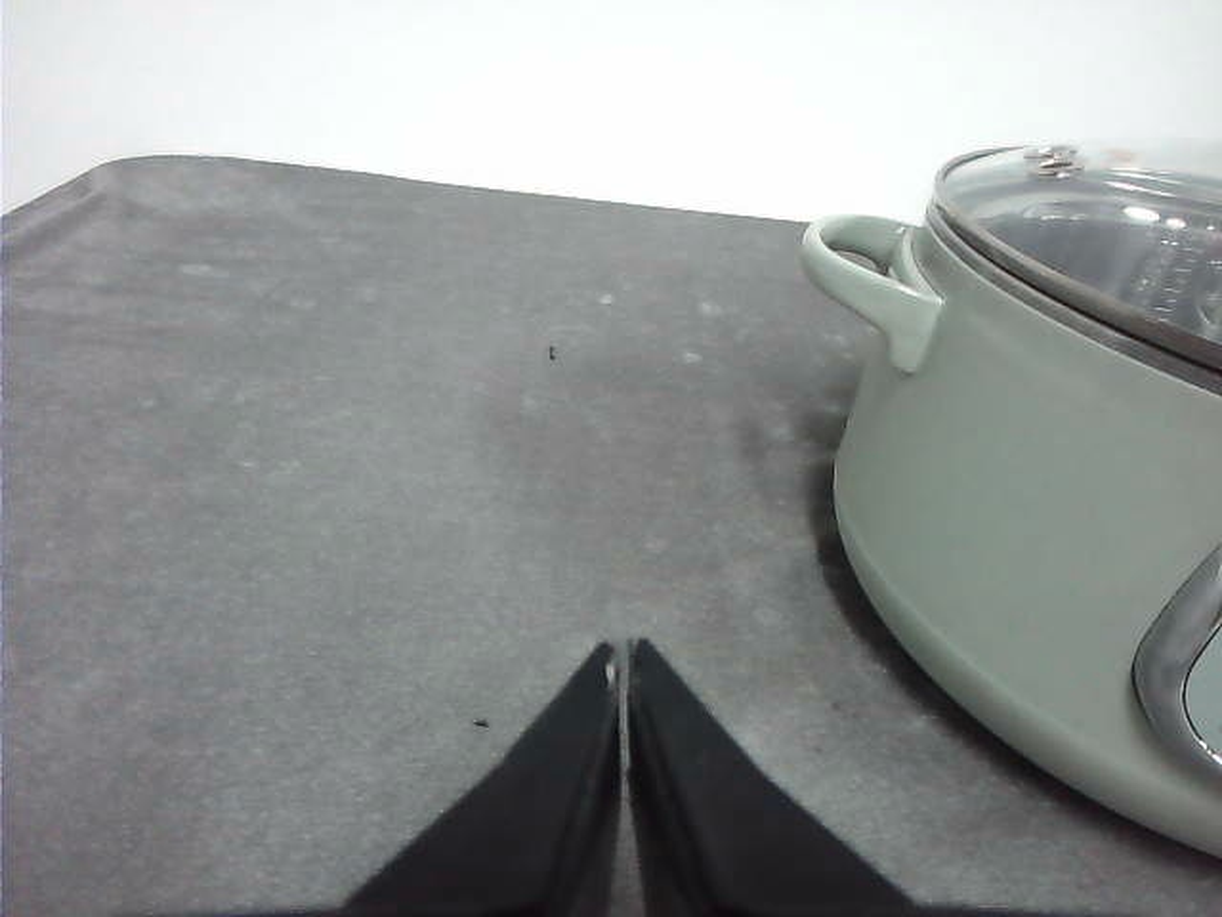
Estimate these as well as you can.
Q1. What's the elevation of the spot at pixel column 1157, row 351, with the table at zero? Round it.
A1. About 14 centimeters.

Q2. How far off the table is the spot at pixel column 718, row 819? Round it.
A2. About 15 centimeters.

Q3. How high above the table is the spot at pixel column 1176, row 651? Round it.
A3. About 8 centimeters.

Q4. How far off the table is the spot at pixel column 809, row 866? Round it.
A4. About 15 centimeters.

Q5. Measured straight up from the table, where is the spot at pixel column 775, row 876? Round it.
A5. About 15 centimeters.

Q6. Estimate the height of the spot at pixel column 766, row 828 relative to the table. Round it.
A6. About 15 centimeters.

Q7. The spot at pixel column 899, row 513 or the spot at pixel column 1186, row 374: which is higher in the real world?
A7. The spot at pixel column 1186, row 374.

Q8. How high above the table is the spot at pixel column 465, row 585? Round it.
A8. About 0 centimeters.

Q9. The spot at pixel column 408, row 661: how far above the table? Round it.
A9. About 0 centimeters.

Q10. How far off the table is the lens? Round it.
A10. About 21 centimeters.

